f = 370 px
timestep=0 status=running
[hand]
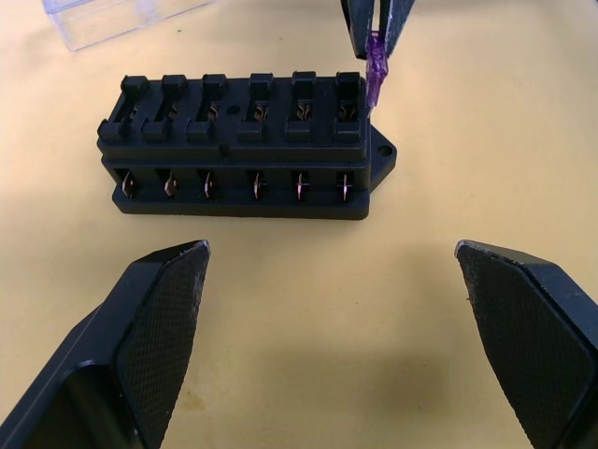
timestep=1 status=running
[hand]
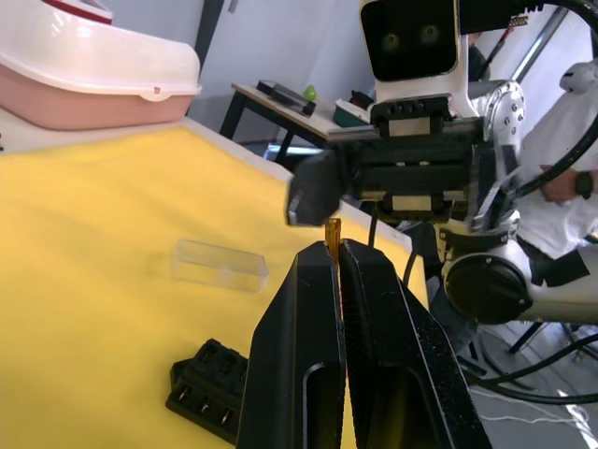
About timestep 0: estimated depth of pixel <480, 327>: 8.8 centimetres.
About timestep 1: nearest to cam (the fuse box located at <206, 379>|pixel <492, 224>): The fuse box located at <206, 379>.
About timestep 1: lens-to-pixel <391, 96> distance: 18.4 centimetres.
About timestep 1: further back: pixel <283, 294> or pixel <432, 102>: Pixel <432, 102>.
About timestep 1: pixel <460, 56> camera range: 16.4 centimetres.
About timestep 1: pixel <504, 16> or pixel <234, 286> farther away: Pixel <234, 286>.
